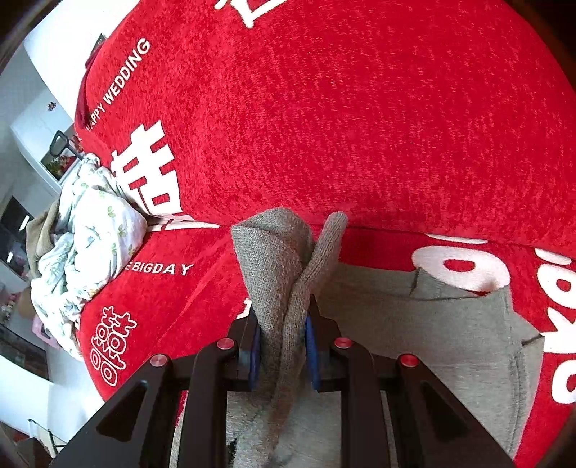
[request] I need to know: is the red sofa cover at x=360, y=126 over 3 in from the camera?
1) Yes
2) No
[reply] 1
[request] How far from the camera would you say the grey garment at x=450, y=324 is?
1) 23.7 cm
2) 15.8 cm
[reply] 2
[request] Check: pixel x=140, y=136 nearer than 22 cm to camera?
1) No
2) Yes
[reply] 1
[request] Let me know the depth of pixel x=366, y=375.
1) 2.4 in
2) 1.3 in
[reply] 1
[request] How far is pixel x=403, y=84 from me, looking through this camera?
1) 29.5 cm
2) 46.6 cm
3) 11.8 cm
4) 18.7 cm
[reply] 3
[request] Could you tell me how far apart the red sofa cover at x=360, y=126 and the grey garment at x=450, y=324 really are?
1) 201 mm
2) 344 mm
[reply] 1
